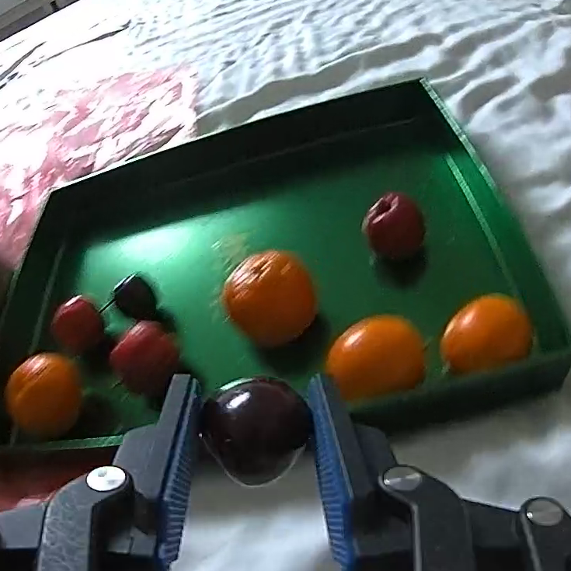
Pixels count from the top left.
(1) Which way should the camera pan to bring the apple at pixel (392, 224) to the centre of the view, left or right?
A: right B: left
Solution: A: right
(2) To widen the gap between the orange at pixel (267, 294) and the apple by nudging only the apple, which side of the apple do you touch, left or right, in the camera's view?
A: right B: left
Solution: B: left
